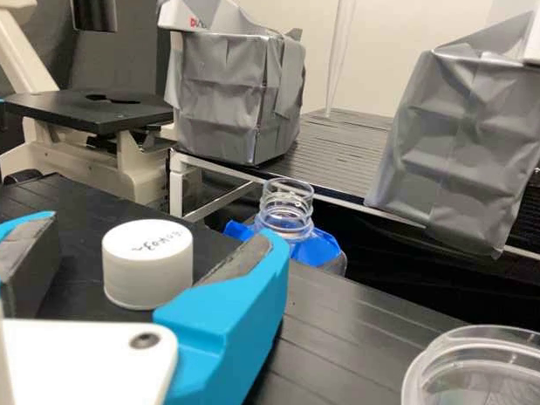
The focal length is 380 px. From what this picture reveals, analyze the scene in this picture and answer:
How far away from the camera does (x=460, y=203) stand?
0.26m

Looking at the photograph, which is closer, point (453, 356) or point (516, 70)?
point (453, 356)

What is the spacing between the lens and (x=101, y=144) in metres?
0.46

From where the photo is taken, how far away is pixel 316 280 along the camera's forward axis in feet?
0.66

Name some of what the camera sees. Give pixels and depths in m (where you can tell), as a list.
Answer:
- white cap (146, 265)
- uncapped bottle (289, 222): 0.250 m
- bench (381, 325): 0.172 m

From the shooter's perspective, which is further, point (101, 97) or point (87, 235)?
point (101, 97)

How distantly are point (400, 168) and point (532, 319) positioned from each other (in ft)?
1.11

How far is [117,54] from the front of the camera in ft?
3.20

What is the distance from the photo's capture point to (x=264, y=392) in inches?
5.38

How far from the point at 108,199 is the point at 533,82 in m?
0.28

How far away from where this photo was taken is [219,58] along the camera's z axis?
0.34 metres

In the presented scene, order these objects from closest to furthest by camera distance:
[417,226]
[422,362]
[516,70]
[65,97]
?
[422,362] → [516,70] → [417,226] → [65,97]

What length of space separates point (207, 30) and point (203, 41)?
0.060ft

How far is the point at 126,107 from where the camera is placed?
436 millimetres

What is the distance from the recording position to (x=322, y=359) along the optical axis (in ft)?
0.50

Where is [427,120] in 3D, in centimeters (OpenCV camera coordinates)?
(10.3, -5.4, 25.2)

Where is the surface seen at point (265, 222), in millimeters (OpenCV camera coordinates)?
(-3, 13, 253)

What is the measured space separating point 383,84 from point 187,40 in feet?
1.84
